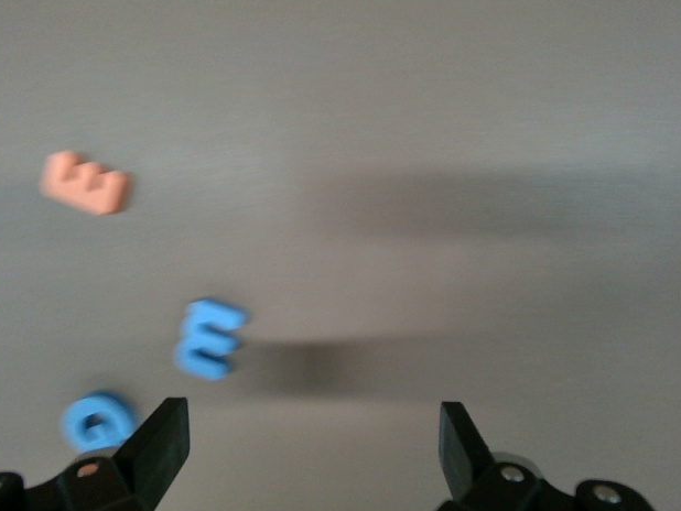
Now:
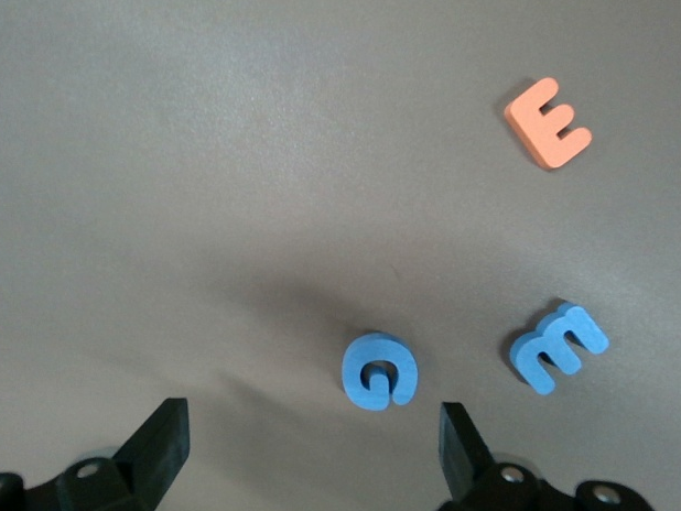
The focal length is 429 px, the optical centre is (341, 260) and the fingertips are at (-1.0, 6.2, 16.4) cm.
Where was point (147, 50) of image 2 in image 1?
out of view
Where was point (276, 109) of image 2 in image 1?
out of view
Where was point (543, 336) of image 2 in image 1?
[190, 337]
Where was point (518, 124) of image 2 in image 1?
[53, 198]
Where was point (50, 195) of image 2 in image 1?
out of view
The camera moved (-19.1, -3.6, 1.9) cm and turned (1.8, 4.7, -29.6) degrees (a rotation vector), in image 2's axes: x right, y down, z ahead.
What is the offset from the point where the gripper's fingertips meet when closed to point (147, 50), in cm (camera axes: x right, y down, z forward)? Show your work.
Same point in image 1: out of view, so can't triangulate
Depth ≈ 16.8 cm
Right of the camera = (x - centre x) · depth / focal length = (147 - 341) · 16.8 / 429 = -7.6 cm
Down from the camera = (y - centre y) · depth / focal length = (50 - 260) · 16.8 / 429 = -8.2 cm
From the fingertips = (right, down, depth) - fingertips = (-7.6, -8.2, 16.8) - (-1.0, 6.2, 16.4) = (-6.6, -14.4, 0.4) cm
Between the fingers? no
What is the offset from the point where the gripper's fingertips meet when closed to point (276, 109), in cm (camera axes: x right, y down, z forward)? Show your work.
Same point in image 1: out of view, so can't triangulate
Depth ≈ 17.1 cm
Right of the camera = (x - centre x) · depth / focal length = (276 - 341) · 17.1 / 429 = -2.6 cm
Down from the camera = (y - centre y) · depth / focal length = (109 - 260) · 17.1 / 429 = -6.0 cm
From the fingertips = (right, down, depth) - fingertips = (-2.6, -6.0, 17.1) - (-1.0, 6.2, 16.4) = (-1.6, -12.2, 0.7) cm
Between the fingers? no
